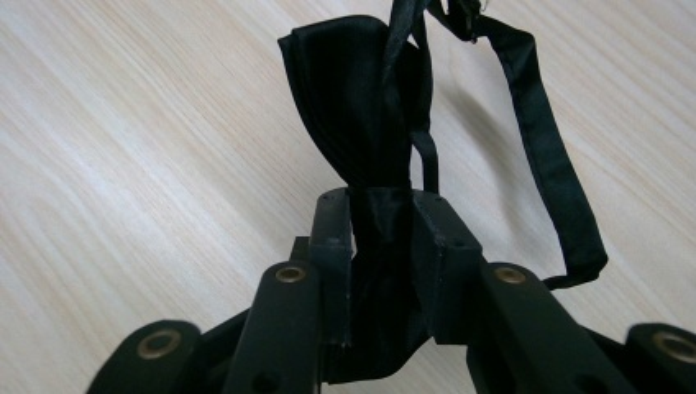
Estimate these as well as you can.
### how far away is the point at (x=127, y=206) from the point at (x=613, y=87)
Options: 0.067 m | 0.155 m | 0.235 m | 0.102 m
0.235 m

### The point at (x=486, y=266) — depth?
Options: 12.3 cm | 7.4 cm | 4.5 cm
7.4 cm

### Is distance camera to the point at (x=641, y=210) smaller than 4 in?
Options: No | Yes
No

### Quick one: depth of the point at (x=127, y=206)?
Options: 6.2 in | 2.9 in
6.2 in

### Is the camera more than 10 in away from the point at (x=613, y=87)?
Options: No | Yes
No

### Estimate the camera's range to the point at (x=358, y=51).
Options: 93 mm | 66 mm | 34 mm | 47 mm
93 mm

